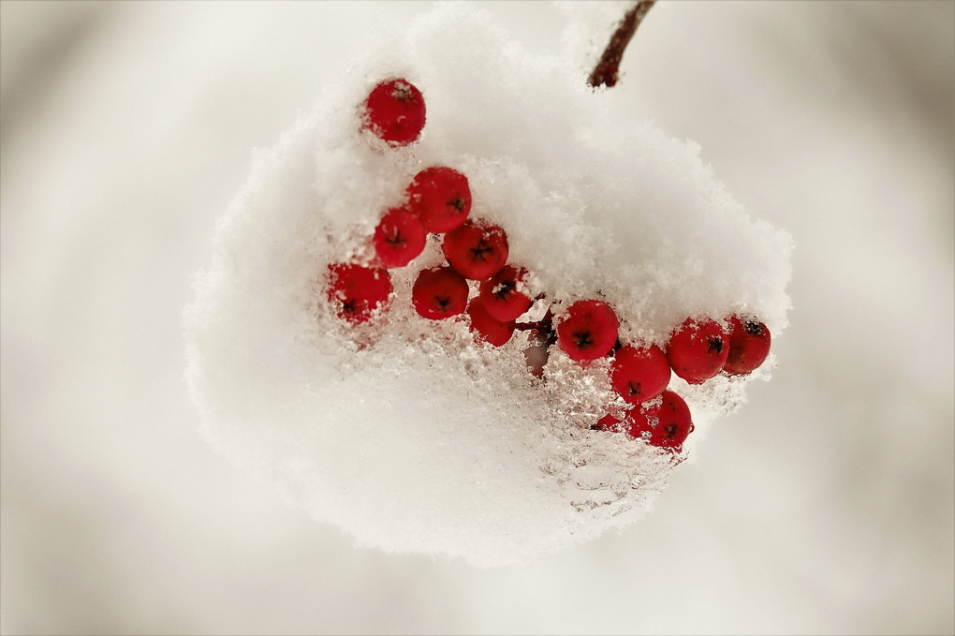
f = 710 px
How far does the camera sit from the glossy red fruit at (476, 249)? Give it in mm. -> 90mm
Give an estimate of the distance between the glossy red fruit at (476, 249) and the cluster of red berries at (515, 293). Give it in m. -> 0.008m
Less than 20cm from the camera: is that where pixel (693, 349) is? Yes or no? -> yes
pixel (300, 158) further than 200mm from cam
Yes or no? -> no
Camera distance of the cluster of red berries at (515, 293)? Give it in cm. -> 9.2cm
